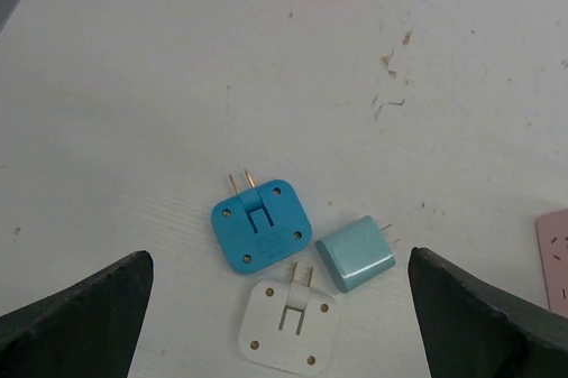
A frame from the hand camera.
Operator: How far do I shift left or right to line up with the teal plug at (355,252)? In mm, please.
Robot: right by 43 mm
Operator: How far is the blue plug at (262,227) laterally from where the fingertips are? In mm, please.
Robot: left by 22 mm
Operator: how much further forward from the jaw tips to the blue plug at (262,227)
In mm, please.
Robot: 103 mm
